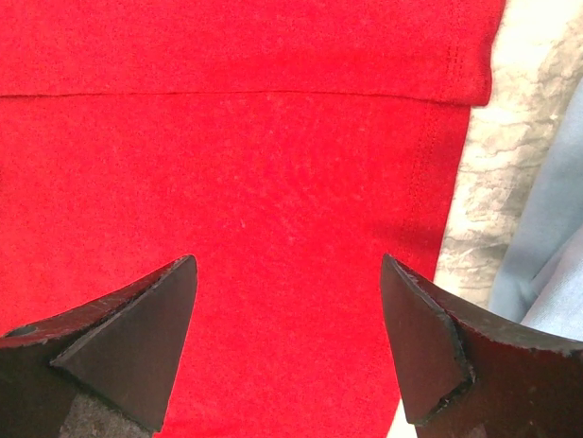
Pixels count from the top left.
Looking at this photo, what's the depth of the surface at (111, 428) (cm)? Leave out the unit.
8.5
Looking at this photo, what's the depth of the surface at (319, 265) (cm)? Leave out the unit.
23.5
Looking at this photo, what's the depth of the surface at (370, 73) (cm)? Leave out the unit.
20.2
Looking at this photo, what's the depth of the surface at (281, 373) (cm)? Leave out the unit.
25.8
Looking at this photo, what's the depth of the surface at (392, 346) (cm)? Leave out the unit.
12.7
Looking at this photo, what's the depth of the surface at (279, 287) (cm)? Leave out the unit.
24.3
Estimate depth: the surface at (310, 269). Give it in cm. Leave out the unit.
23.7
